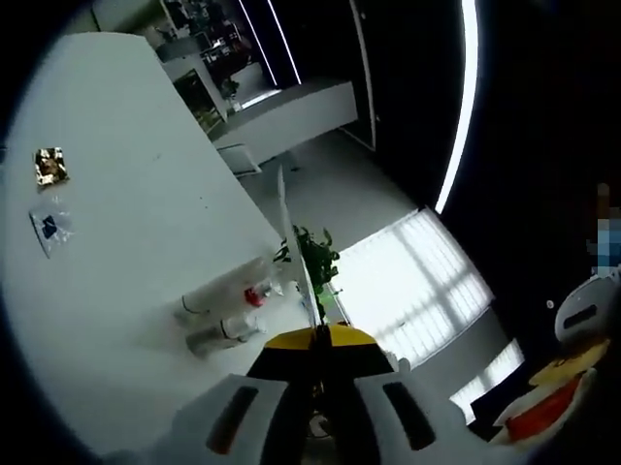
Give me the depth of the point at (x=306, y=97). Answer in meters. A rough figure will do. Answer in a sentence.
The camera sees the point at (x=306, y=97) at a depth of 2.4 meters.

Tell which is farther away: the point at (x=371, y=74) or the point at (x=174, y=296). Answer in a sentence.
Out of the point at (x=371, y=74) and the point at (x=174, y=296), the one further from the camera is the point at (x=371, y=74).

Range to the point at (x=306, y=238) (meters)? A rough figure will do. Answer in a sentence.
The point at (x=306, y=238) has a depth from the camera of 1.1 meters.

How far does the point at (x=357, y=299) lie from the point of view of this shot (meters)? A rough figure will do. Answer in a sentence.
From the lens, the point at (x=357, y=299) is about 2.4 meters away.

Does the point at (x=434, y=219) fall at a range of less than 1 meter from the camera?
No

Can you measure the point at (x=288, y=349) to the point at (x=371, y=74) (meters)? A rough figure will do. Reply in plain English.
Straight-line distance, the point at (x=288, y=349) to the point at (x=371, y=74): 3.2 meters.

